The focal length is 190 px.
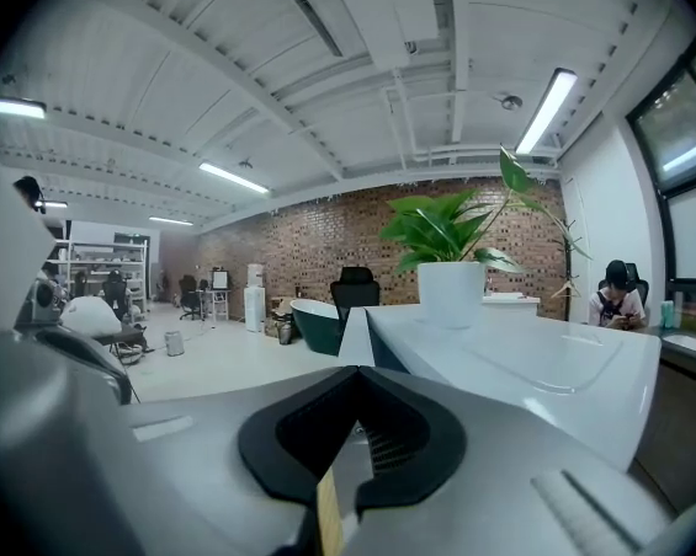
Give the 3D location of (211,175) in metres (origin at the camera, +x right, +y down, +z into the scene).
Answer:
(-2.534, -1.884, 2.789)

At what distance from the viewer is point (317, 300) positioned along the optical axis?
3.21 meters

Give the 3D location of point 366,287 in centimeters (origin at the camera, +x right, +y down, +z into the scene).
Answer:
(17.9, 9.0, 180.0)

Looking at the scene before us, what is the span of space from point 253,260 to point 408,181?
3.48 m

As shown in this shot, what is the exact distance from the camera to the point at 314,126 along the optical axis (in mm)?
1851

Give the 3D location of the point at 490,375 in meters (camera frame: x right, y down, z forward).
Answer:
(0.095, 0.066, 0.096)

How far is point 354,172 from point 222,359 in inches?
137.24

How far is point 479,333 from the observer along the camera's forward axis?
182 millimetres

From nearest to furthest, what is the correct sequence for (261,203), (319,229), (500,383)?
1. (500,383)
2. (319,229)
3. (261,203)

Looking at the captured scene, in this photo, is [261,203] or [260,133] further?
[261,203]

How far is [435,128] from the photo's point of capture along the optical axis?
1.85 metres

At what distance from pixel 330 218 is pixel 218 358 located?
2720 mm

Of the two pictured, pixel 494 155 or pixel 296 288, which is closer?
pixel 494 155

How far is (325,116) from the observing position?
180.9 centimetres

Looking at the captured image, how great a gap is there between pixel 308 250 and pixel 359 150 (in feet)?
6.02

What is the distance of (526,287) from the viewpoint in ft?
6.08

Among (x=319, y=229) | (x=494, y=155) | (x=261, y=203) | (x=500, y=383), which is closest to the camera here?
(x=500, y=383)

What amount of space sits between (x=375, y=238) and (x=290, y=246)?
1666 millimetres

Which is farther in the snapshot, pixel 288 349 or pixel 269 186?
pixel 269 186

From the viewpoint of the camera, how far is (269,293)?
12.154ft

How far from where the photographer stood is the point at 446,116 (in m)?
1.61

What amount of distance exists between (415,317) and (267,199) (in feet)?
14.13

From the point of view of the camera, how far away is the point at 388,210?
2679 mm
